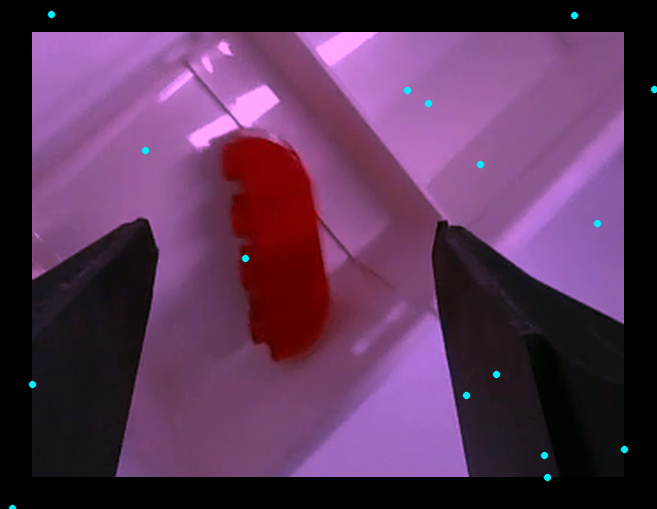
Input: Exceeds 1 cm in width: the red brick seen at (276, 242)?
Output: yes
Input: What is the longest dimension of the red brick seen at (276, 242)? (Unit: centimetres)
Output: The object referred to as the red brick seen at (276, 242) is roughly 6.0 cm long.
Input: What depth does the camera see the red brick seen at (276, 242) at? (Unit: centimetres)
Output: In this image, the depth of the red brick seen at (276, 242) is roughly 19.0 cm.
